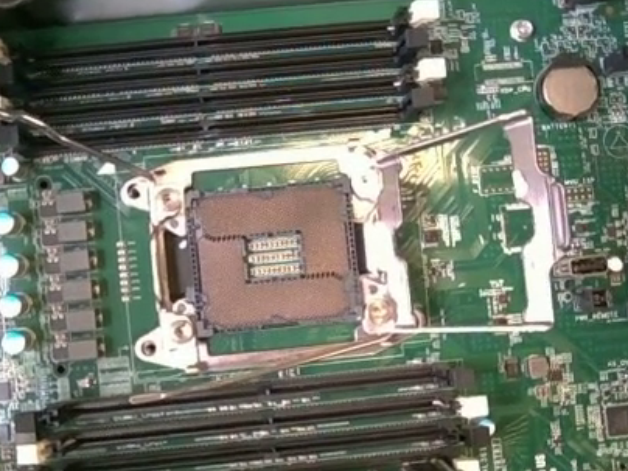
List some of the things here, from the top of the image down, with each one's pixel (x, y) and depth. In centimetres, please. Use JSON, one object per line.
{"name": "black memory slot", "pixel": [341, 33], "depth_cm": 22.0}
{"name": "black memory slot", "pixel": [41, 94], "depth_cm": 21.5}
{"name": "black memory slot", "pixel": [255, 100], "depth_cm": 21.9}
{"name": "black memory slot", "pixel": [210, 129], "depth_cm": 21.9}
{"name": "metal CPU socket", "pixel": [280, 255], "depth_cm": 22.0}
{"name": "black memory slot", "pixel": [443, 373], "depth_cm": 21.3}
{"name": "black memory slot", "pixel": [142, 423], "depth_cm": 21.8}
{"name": "black memory slot", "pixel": [279, 437], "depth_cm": 21.8}

